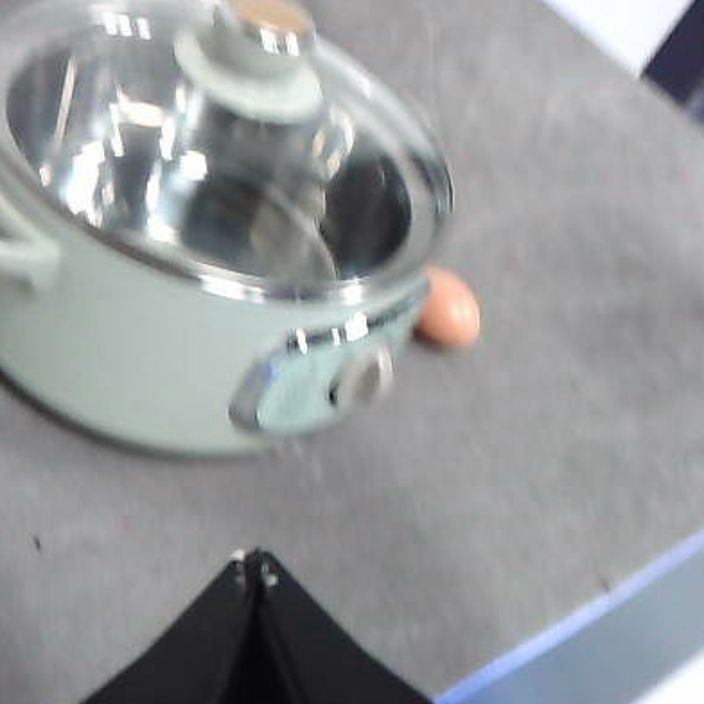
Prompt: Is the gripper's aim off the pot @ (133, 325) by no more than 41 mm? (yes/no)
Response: no

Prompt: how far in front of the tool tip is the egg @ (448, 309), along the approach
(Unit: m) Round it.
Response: 0.42 m

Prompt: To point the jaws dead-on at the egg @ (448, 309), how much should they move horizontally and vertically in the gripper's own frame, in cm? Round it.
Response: 13 cm right, then 5 cm down

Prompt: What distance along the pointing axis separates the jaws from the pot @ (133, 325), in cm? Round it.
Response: 21 cm

